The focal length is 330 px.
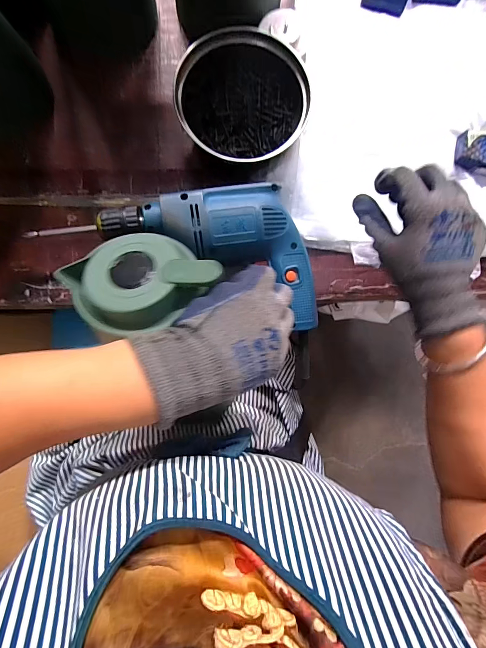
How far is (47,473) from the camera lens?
0.44 meters

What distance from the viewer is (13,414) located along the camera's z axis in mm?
203

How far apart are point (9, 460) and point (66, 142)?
14.97 inches

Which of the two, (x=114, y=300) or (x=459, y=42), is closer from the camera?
(x=114, y=300)

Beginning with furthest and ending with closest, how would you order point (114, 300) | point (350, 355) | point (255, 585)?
1. point (350, 355)
2. point (114, 300)
3. point (255, 585)

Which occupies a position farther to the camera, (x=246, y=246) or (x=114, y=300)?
(x=246, y=246)

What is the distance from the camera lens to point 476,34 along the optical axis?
434 millimetres

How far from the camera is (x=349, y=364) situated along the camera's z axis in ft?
3.84

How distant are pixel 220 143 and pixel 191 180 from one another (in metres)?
0.06

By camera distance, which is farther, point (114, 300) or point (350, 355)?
point (350, 355)

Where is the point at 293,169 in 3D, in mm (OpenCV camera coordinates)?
(61, -187, 399)

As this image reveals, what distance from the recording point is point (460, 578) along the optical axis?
0.21 m

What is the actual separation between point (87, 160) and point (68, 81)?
102 millimetres

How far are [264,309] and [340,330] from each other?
995 millimetres

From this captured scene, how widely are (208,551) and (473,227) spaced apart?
1.040ft

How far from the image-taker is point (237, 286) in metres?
0.24

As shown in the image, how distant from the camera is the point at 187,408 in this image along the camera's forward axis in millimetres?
223

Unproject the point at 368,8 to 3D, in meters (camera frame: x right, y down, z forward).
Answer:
(0.168, -0.424, 0.442)

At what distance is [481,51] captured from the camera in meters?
0.43

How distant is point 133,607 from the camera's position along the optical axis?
161mm

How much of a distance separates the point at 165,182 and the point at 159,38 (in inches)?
7.54

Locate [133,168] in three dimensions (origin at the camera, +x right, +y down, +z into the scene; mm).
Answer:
(-139, -198, 419)

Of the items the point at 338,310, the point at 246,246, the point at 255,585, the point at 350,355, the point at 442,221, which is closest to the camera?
the point at 255,585
